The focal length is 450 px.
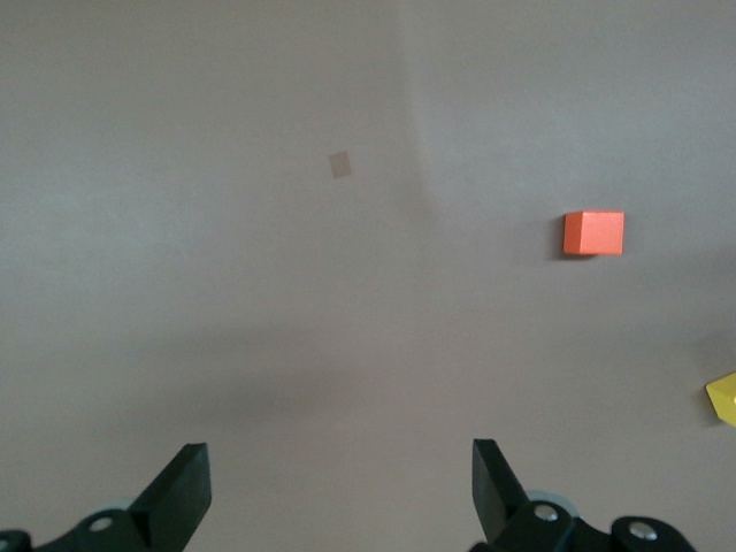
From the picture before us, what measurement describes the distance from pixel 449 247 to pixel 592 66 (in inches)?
10.94

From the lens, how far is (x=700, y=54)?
0.530 meters

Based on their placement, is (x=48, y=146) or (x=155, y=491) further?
(x=48, y=146)

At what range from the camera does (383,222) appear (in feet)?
1.828

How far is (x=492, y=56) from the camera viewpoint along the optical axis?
0.535 metres

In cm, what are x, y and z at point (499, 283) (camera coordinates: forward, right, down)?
(56.2, 16.1, 0.3)

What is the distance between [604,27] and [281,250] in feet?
1.560

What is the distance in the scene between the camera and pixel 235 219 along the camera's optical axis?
560 millimetres

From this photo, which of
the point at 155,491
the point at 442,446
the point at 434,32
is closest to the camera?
the point at 155,491

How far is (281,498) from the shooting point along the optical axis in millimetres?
595

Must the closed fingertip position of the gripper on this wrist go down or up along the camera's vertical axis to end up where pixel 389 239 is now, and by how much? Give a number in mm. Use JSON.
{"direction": "up", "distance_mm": 114}

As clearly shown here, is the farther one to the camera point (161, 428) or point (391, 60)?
point (161, 428)

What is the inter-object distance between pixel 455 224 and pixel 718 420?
0.426 metres

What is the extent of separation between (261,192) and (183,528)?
471 millimetres

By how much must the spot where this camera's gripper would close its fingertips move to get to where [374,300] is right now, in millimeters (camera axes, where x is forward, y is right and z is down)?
(403, 14, -37)

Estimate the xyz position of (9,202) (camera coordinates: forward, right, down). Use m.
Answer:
(0.564, -0.462, -0.100)

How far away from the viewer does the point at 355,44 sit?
1.760ft

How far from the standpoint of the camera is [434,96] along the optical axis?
0.541 meters

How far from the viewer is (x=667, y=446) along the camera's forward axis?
22.73 inches

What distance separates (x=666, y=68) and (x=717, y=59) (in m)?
0.059

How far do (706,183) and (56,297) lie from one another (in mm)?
835

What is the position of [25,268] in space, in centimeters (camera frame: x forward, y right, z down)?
(57.2, -44.8, -1.6)

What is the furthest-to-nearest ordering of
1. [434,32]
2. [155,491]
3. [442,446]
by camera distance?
[442,446], [434,32], [155,491]

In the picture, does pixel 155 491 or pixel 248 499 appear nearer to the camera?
pixel 155 491

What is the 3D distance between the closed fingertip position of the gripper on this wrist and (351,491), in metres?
0.481

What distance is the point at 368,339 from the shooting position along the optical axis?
572mm

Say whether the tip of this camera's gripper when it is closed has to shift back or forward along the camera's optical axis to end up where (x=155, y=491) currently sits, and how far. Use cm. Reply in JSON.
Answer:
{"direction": "back", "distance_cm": 4.5}
